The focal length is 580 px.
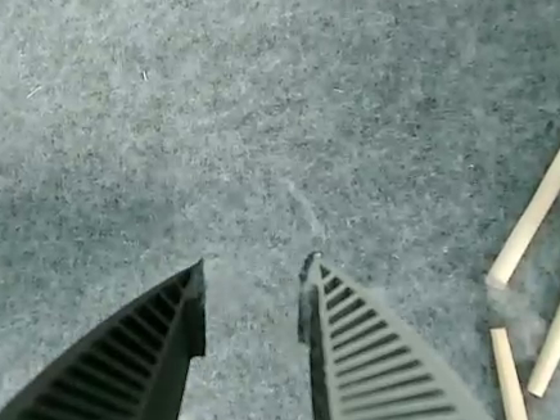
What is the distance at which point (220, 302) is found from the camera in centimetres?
19.1

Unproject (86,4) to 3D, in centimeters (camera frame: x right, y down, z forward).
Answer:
(-6.9, -7.4, 20.1)

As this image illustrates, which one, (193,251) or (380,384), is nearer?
(380,384)

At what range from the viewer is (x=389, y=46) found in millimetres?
194

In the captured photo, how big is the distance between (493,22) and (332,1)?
0.052 metres

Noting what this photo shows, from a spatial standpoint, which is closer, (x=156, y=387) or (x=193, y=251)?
(x=156, y=387)

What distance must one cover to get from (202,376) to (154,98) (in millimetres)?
95

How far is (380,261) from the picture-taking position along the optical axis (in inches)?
7.45

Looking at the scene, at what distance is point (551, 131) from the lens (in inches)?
7.44

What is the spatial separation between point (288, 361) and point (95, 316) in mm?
66

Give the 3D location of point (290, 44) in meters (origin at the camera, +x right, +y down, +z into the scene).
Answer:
(0.004, -0.056, 0.196)

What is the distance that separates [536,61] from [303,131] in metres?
0.076

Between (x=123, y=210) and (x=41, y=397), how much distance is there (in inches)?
4.46

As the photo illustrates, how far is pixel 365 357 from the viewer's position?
9.8 cm

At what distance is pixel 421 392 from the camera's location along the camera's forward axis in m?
0.090

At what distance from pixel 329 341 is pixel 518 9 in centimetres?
14.2

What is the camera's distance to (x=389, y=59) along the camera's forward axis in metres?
0.193

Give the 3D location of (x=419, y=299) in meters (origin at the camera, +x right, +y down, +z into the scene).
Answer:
(0.044, 0.028, 0.188)

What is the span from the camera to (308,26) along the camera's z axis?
19.6 cm

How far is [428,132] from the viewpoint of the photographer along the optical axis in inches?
7.52
